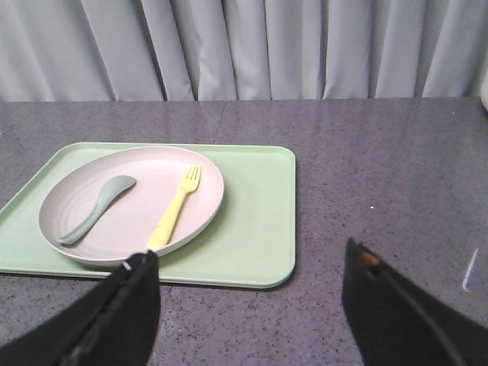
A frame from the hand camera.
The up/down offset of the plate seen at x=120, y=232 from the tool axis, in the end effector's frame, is 0.15 m down.
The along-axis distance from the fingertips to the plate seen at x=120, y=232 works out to 0.30 m.
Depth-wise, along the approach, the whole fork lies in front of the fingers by 0.29 m.
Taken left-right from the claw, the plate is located 0.15 m to the left.
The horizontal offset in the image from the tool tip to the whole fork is 0.10 m to the left.
